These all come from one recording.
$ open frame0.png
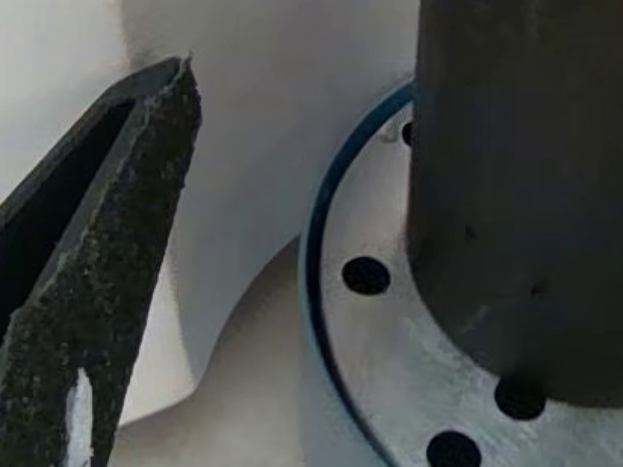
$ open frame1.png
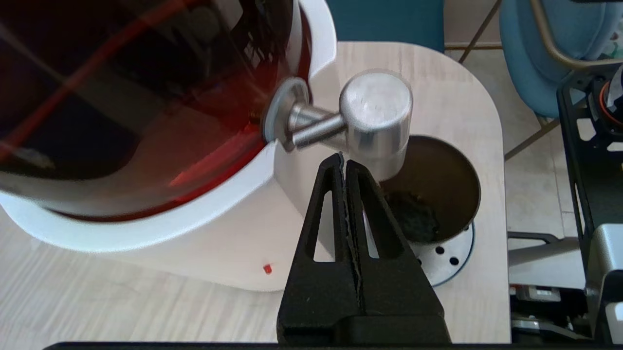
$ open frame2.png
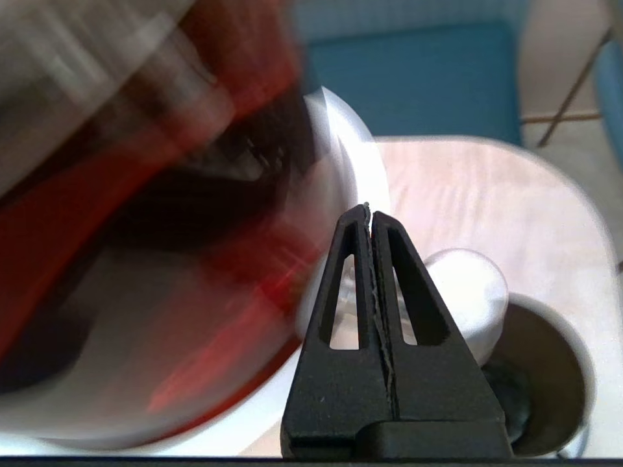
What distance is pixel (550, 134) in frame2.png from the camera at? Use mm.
1163
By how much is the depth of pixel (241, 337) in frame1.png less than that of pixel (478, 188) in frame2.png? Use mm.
106
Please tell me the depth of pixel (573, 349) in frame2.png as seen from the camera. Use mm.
203
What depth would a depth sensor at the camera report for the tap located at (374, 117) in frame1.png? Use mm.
114
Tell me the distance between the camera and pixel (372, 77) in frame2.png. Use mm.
1016
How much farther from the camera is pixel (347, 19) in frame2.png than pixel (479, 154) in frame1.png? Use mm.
685
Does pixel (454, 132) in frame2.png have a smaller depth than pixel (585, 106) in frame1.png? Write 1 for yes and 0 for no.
0
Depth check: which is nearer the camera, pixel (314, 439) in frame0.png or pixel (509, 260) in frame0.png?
pixel (509, 260) in frame0.png
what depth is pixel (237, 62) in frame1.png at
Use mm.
130
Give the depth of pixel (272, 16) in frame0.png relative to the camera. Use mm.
170
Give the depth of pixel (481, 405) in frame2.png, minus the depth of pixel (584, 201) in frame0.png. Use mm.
-53
